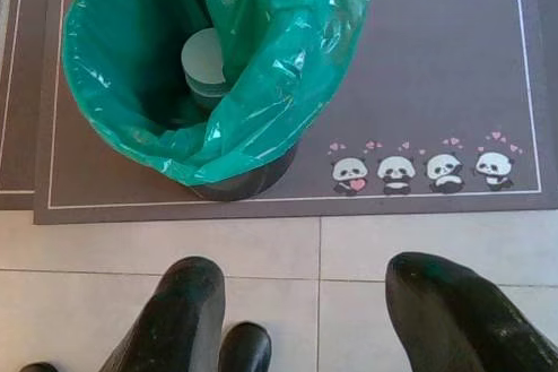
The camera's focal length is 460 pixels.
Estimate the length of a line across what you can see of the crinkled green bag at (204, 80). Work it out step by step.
Physical span ≈ 24.5 cm
Endpoints: (68, 80), (340, 80)
Apparent span = 340 − 68 = 272 px
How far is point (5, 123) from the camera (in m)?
0.70
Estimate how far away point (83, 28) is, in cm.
42.1
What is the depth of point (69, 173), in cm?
67.8
